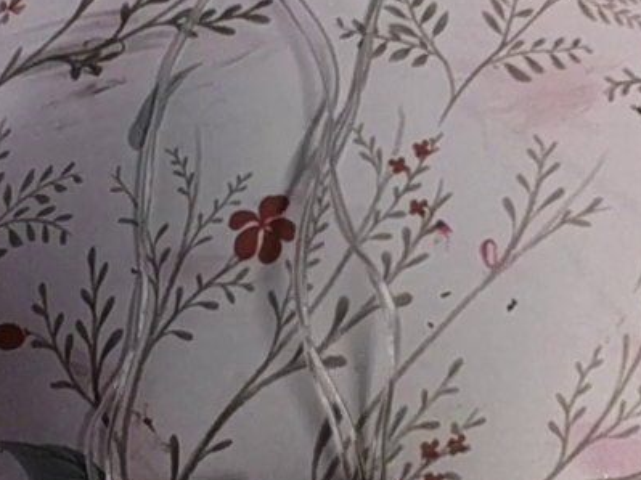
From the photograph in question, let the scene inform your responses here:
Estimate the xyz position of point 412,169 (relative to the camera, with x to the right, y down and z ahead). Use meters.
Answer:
(0.019, -0.015, 0.113)

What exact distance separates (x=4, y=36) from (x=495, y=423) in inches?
6.15

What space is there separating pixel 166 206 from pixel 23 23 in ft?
0.244

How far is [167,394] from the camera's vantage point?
103 mm

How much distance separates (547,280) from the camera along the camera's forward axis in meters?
0.106

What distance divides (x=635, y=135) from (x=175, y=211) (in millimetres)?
107

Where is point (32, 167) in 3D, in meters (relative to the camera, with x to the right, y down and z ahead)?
(-0.068, -0.017, 0.117)

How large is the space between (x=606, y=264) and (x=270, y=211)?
0.238 ft

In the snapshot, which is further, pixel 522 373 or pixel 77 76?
pixel 77 76

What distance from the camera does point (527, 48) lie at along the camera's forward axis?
12.1cm

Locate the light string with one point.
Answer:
(331, 167)

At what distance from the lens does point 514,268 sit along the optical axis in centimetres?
10.7

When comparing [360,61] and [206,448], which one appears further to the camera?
[360,61]

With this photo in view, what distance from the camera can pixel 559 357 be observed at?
10.2 centimetres

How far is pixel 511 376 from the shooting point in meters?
0.102

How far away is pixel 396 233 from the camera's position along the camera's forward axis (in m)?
0.110

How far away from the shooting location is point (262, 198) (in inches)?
4.44
